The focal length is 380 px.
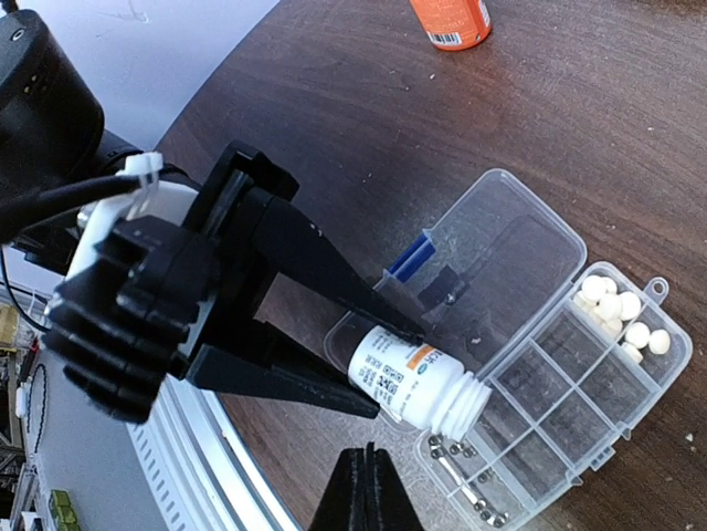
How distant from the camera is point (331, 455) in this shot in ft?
0.645

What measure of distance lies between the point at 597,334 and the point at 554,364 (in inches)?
0.97

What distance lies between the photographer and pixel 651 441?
0.393 ft

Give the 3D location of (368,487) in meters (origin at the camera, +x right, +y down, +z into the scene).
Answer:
(0.002, 0.049, 0.072)

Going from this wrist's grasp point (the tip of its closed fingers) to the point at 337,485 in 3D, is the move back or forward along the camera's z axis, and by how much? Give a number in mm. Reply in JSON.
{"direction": "back", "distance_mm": 20}

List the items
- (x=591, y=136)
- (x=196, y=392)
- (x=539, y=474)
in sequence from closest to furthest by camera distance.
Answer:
(x=539, y=474) → (x=591, y=136) → (x=196, y=392)

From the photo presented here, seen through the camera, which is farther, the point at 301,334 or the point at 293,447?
the point at 301,334

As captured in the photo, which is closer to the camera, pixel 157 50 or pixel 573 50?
pixel 573 50

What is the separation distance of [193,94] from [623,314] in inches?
24.14

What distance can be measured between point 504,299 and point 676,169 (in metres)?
0.125

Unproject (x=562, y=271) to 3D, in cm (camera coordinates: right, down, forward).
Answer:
(10.2, 0.5, 16.8)

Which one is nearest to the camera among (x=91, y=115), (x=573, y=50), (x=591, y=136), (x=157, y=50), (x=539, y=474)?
(x=91, y=115)

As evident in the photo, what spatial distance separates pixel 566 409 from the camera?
0.143 meters

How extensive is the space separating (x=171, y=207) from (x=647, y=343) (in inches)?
8.04

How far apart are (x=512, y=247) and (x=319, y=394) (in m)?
0.123

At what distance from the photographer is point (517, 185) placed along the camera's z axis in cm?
19.5

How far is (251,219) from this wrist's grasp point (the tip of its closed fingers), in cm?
8.6

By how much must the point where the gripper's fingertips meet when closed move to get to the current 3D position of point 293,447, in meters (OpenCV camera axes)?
(-0.042, 0.059, 0.118)

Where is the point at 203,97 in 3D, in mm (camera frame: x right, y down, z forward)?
(-213, -226, 452)

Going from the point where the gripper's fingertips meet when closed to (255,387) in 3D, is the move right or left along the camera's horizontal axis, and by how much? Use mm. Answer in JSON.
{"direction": "left", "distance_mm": 40}

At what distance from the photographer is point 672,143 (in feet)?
0.504

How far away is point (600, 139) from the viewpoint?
178mm

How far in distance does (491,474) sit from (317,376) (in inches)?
3.78

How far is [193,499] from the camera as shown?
0.756ft

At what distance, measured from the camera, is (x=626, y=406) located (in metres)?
0.130

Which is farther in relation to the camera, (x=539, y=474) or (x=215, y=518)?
(x=215, y=518)

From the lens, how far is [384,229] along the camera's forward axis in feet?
0.759
